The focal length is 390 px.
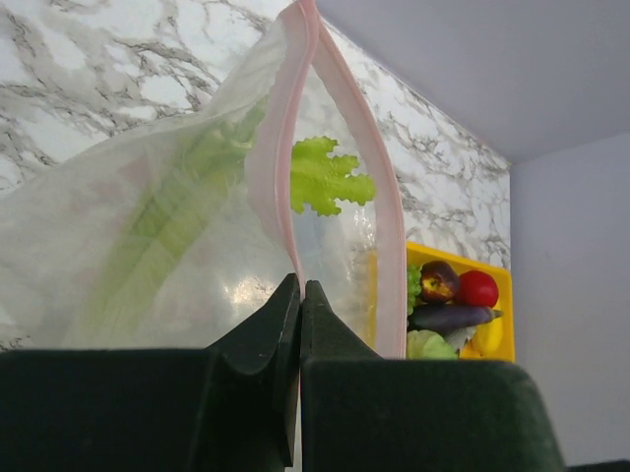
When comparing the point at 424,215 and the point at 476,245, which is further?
the point at 476,245

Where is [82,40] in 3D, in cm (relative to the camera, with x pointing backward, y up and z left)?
(-40.2, 21.1, 24.9)

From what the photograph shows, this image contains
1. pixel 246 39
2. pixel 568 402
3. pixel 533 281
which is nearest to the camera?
pixel 246 39

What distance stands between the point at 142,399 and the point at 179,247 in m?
0.23

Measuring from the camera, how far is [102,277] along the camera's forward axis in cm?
25.9

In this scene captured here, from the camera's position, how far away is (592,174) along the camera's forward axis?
865mm

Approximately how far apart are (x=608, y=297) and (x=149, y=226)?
2.925 ft

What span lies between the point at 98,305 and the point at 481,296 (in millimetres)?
640

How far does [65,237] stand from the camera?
26.4 centimetres

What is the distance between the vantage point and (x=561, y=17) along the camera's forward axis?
58.5 centimetres

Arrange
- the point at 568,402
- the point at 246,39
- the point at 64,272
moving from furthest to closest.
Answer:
the point at 568,402
the point at 246,39
the point at 64,272

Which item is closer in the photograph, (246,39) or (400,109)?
(246,39)

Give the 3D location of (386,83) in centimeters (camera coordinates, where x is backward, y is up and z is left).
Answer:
(-72.0, 29.6, -12.9)

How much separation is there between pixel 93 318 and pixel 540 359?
0.90 metres

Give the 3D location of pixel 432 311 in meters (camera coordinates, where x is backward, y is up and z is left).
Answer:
(-0.640, -0.117, -0.191)

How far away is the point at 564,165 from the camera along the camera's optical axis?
918mm

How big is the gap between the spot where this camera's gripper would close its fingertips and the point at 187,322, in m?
0.13

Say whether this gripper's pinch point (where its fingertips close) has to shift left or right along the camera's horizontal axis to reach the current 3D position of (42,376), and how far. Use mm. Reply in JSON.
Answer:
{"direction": "left", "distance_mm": 16}

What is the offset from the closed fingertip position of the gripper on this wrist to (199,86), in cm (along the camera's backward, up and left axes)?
(-33.1, 21.3, 14.2)

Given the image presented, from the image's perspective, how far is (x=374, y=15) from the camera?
0.63m

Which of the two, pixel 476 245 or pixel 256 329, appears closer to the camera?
pixel 256 329

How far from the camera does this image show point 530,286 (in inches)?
35.71

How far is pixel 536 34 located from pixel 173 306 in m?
0.70

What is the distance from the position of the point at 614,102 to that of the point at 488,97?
0.24m

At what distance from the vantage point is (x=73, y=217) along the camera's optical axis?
27.0 centimetres

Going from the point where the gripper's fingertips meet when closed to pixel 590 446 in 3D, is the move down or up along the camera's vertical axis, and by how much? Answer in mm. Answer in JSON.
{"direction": "down", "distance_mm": 384}

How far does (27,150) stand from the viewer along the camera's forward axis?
35.9 centimetres
